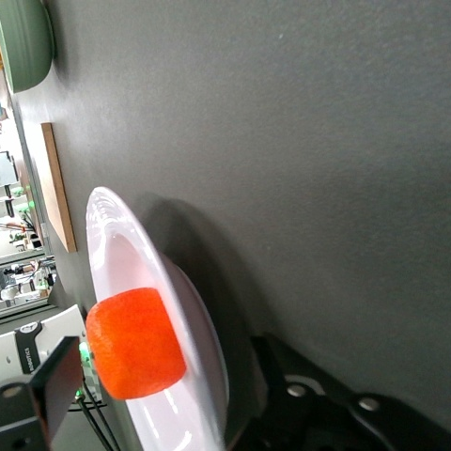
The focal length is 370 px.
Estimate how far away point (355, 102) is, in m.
0.091
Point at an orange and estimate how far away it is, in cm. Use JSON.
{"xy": [134, 343], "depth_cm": 19.8}
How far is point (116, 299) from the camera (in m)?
0.220
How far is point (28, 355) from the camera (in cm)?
72.7
